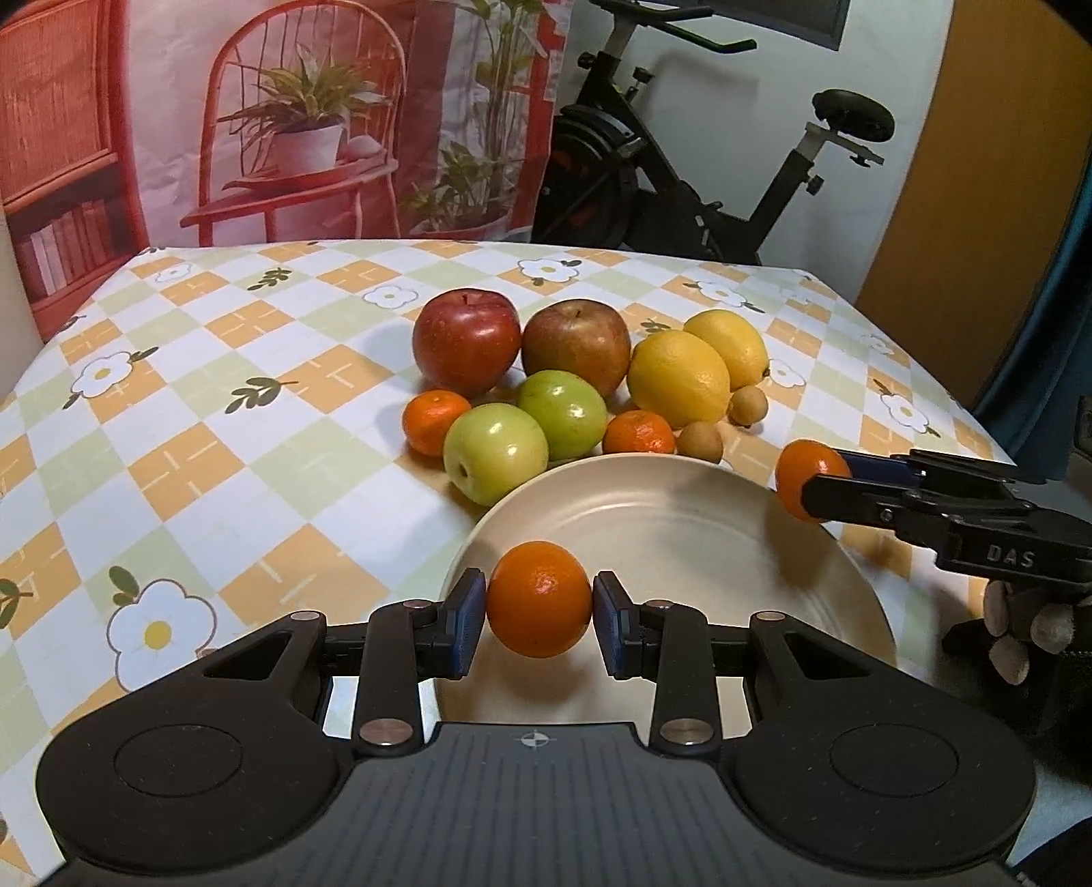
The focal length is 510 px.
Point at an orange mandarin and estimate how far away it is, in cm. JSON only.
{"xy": [539, 598], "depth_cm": 13.9}
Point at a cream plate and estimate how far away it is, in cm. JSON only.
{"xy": [681, 520], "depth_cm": 24.5}
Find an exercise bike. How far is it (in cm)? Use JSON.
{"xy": [654, 163], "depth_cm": 115.9}
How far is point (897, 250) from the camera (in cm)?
68.5
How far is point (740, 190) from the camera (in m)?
1.27
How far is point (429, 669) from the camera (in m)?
0.10
